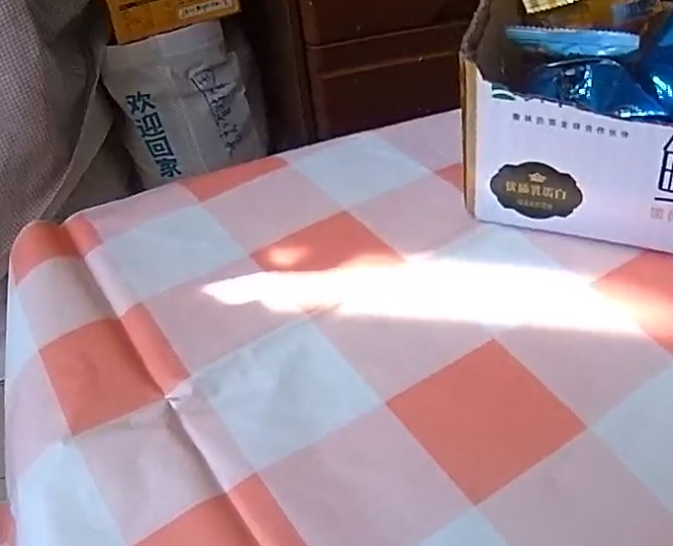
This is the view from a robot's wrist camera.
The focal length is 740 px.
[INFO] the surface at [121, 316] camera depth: 32.9 centimeters.
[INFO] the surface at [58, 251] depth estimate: 36.4 centimeters.
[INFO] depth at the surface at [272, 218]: 37.3 centimeters.
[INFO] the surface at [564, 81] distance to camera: 33.6 centimeters.
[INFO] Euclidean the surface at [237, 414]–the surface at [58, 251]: 15.1 centimeters.
